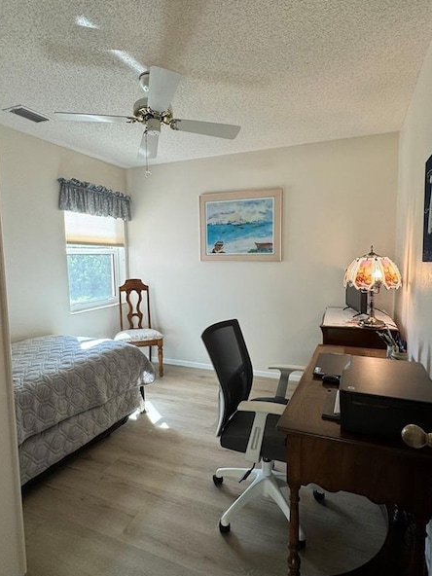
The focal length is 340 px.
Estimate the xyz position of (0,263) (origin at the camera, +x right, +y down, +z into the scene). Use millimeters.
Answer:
(-849, -98, 1317)

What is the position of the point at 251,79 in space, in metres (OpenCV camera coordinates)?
(0.23, -1.36, 2.19)

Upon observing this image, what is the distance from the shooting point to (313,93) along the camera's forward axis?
240cm

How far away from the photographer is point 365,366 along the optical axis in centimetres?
145

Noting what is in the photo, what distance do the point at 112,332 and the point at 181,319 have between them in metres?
0.91

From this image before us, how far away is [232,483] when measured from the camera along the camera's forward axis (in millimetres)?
2075

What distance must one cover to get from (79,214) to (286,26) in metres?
2.86

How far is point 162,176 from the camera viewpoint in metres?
4.18

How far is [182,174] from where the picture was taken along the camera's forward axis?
13.3 feet

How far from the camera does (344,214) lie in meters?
3.42

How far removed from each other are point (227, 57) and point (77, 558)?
8.98 ft

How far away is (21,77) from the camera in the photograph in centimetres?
214

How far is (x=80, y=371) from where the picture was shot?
7.61ft

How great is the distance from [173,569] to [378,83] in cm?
302

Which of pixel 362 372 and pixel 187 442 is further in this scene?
pixel 187 442

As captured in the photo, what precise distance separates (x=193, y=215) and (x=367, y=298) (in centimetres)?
224

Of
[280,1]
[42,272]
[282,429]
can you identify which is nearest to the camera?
[282,429]

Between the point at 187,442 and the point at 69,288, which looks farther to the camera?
the point at 69,288

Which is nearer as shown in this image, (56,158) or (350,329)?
(350,329)

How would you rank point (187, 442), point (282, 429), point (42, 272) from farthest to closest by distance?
point (42, 272) > point (187, 442) > point (282, 429)

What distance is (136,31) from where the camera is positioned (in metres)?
1.70

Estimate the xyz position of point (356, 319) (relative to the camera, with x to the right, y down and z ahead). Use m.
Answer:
(1.11, 0.25, 2.66)

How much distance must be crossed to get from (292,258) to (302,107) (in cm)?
151
